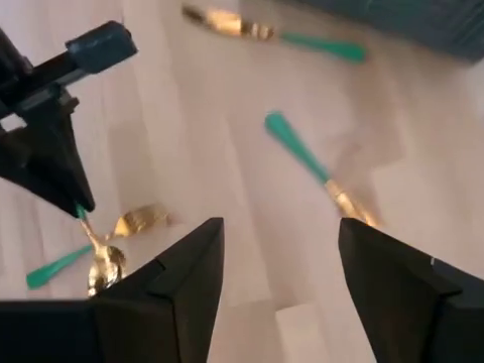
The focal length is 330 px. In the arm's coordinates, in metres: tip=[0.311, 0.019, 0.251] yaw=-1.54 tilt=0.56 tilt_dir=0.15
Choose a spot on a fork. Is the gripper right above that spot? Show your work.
Fork: pixel (314, 172)
Where the gripper would land: (277, 243)
Error right in the picture ≈ 0.042 m
Error up in the picture ≈ 0.079 m
Picture right, in the arm's axes = (cos(yaw), sin(yaw)) = (cos(-1.54), sin(-1.54)) = (0.031, -1.000)
Picture up, in the arm's axes = (-sin(yaw), cos(yaw)) = (1.000, 0.031)
Move = error right × picture right + error up × picture up = 0.042 × (0.031, -1.000) + 0.079 × (1.000, 0.031) = (0.080, -0.040) m
Target = tip + move = (0.311, 0.019) + (0.080, -0.040) = (0.391, -0.021) m
Distance to move = √(0.080² + (-0.040)²) = 0.089 m
Lined up (within 0.02 m)? 0.089 ≥ 0.02, so no
